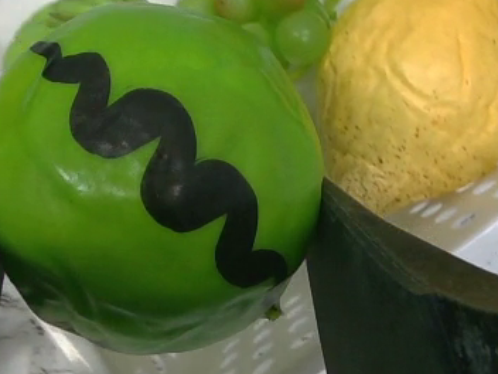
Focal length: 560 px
<question>Which side should I shove the bumpy yellow lemon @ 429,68 from, right or left, so it slides out of the frame across the closer side edge?</question>
<answer>Left</answer>
<question>Would shifting the gripper to the right, as the camera sees it, shrink its sideways misalignment with the bumpy yellow lemon?</question>
<answer>Yes</answer>
<question>Would the black squiggle need a longer hook than the bumpy yellow lemon to pull it in to the camera?</question>
<answer>No</answer>
<question>Which side of centre, right or left, is the only one the round green fruit @ 149,167 is absent from?</question>
<answer>Right</answer>
<question>If the camera faces along -z, as in OpenGL, which would have the larger z coordinate, the round green fruit @ 149,167 or the bumpy yellow lemon?</question>
<answer>The round green fruit</answer>
